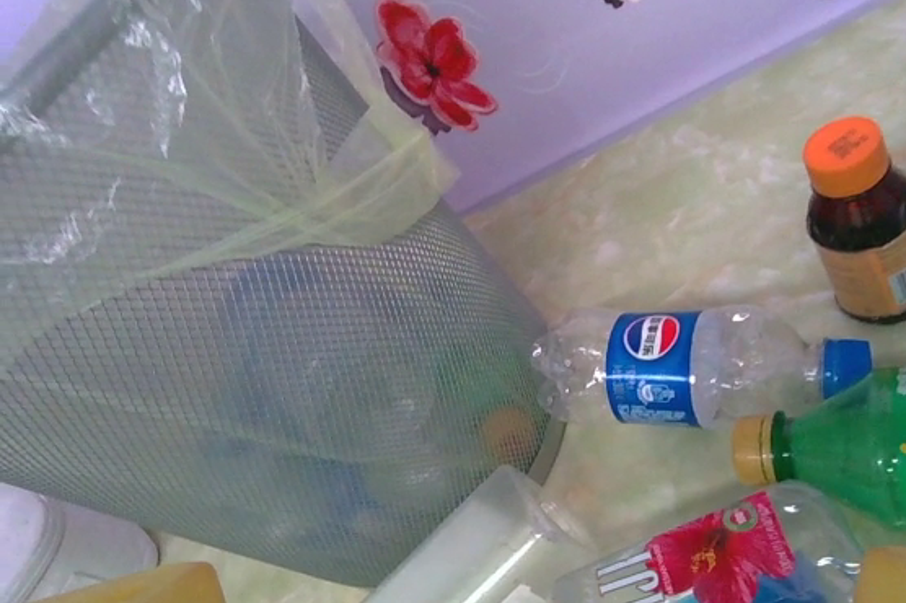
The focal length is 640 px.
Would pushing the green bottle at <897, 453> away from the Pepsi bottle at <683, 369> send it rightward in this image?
yes
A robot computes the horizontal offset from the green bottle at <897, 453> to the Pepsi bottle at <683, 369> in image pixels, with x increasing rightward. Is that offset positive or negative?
negative
